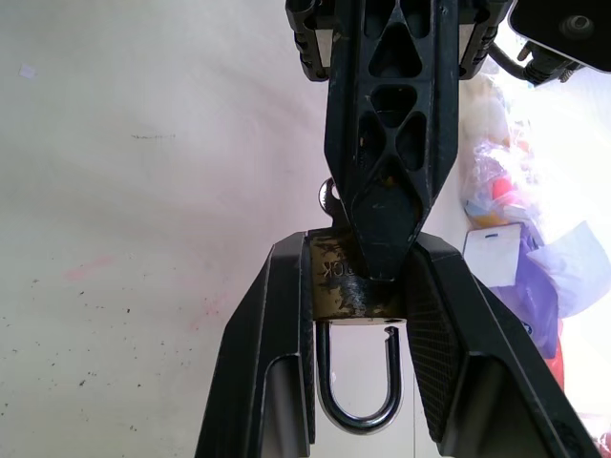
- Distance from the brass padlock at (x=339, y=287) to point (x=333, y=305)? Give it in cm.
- Around 0.4 cm.
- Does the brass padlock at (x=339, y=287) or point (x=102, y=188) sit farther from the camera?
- Point (x=102, y=188).
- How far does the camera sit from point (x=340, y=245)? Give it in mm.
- The camera is 90 mm from point (x=340, y=245).
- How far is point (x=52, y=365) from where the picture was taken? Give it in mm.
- 130 mm from the camera.
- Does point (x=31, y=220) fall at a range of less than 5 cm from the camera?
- No.
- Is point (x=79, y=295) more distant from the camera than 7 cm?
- Yes.
